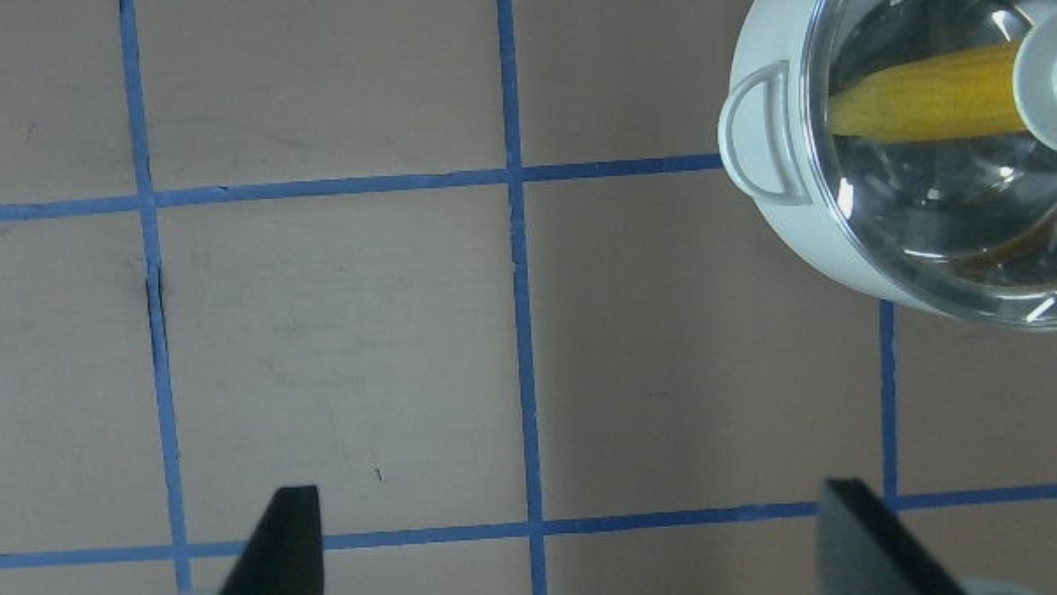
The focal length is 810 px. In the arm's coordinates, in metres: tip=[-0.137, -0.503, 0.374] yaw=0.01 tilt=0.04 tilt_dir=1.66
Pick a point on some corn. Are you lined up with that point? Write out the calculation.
Corn: pixel (954, 95)
Spot straight below the gripper: (520, 258)
Offset right in the image ≈ 0.233 m
Offset up in the image ≈ 0.098 m
Image right, in the arm's axes = (cos(yaw), sin(yaw)) = (cos(0.01), sin(0.01)) = (1.000, 0.010)
Image up, in the arm's axes = (-sin(yaw), cos(yaw)) = (-0.010, 1.000)
Move = offset right × image right + offset up × image up = 0.233 × (1.000, 0.010) + 0.098 × (-0.010, 1.000) = (0.232, 0.100) m
Goal = tip + move = (-0.137, -0.503) + (0.232, 0.100) = (0.095, -0.403) m
Length of the move = √(0.232² + 0.100²) = 0.253 m
Lined up (within 0.02 m)? 0.253 ≥ 0.02, so no
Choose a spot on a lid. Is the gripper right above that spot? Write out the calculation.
Lid: pixel (934, 25)
Spot straight below the gripper: (520, 258)
Offset right in the image ≈ 0.250 m
Offset up in the image ≈ 0.144 m
Image right, in the arm's axes = (cos(yaw), sin(yaw)) = (cos(0.01), sin(0.01)) = (1.000, 0.010)
Image up, in the arm's axes = (-sin(yaw), cos(yaw)) = (-0.010, 1.000)
Move = offset right × image right + offset up × image up = 0.250 × (1.000, 0.010) + 0.144 × (-0.010, 1.000) = (0.249, 0.146) m
Goal = tip + move = (-0.137, -0.503) + (0.249, 0.146) = (0.112, -0.357) m
Length of the move = √(0.249² + 0.146²) = 0.289 m
Lined up (within 0.02 m)? 0.289 ≥ 0.02, so no
